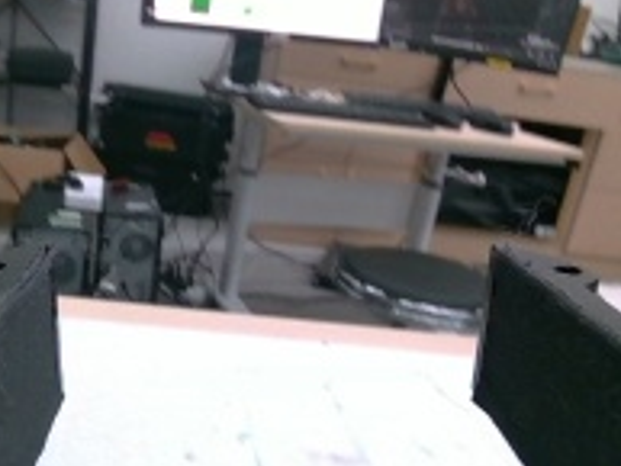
depth check: point <606, 152> vs point <358, 14>, which is farther
A) point <358, 14> B) point <606, 152>
Answer: B
depth check: point <612, 284> vs point <78, 216>, which is farther
A) point <78, 216> B) point <612, 284>
Answer: B
depth check: point <571, 249> vs point <371, 197>, which is farther
A) point <571, 249> B) point <371, 197>
Answer: A
Please determine how far apart point <606, 152> and point <612, 284> are.
A) 0.18 m B) 1.00 m C) 0.57 m D) 0.32 m
Answer: C
How far into the scene is point <493, 49>, counting from the camera?
A) 2.04 m B) 3.50 m
Answer: A
Not the pixel distance, the real one: how far is point <571, 249> from point <358, 14>?
A) 0.80 m B) 1.17 m C) 1.72 m D) 2.51 m
Answer: C
What is the direct line distance between point <371, 197> and point <493, 49>?
A) 0.78 m B) 0.53 m
Answer: B
